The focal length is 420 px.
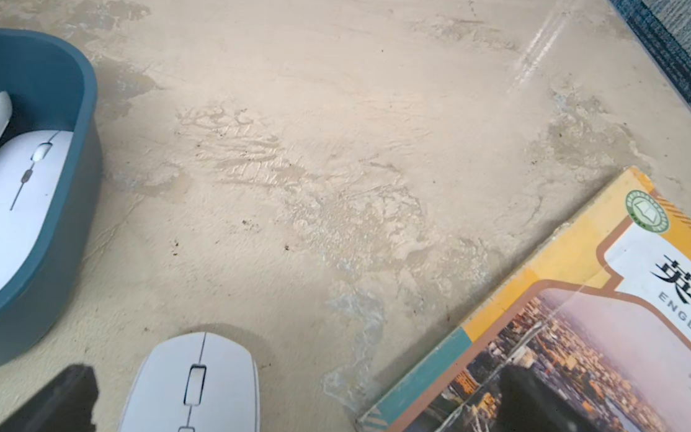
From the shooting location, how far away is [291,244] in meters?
0.252

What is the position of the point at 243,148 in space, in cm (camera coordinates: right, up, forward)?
(-7.0, 4.4, 27.7)

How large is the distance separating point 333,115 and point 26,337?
22.1cm

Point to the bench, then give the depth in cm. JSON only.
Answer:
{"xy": [352, 76], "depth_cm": 33.3}

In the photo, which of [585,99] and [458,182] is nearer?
[458,182]

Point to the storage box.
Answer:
[69, 237]

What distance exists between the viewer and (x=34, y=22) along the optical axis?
0.293 metres

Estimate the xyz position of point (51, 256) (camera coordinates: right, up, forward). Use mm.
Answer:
(-120, -15, 161)

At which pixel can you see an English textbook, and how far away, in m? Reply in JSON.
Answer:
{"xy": [674, 366], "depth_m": 0.255}

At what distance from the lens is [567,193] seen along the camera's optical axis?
1.039 ft

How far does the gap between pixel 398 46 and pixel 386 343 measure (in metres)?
0.239

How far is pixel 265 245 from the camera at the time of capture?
24.8 centimetres

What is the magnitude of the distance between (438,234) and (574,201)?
0.109 metres

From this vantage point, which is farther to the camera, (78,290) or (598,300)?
(598,300)

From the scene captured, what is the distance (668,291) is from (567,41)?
24.3 cm

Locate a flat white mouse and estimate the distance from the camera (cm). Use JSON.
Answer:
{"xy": [185, 430], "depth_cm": 17.4}

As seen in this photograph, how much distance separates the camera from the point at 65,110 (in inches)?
9.19

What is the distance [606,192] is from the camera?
305 mm

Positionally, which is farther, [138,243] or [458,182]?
[458,182]

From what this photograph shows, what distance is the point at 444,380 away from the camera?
22.4 cm

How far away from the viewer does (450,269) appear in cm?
26.8
